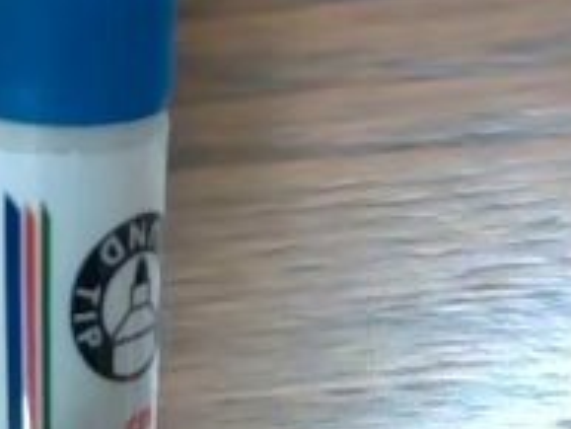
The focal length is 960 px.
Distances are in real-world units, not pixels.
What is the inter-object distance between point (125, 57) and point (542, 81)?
0.118 feet

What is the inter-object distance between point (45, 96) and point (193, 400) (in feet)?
0.12

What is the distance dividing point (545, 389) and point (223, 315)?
0.03 m

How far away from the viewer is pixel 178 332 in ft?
0.29

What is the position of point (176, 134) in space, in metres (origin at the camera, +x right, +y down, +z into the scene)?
(-0.009, -0.007, 0.081)

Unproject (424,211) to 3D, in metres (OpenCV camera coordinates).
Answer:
(0.011, 0.000, 0.086)

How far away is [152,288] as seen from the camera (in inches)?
2.88

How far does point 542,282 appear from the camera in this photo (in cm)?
9.0

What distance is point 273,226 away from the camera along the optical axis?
0.281 feet

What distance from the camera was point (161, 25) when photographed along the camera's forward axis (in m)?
0.07

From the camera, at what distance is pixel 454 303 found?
3.52 inches

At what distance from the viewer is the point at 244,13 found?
7.9cm

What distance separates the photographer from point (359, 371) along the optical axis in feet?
0.30

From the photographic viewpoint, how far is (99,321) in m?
0.07

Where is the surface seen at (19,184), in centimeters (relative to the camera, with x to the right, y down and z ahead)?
(-1.9, -0.2, 6.7)
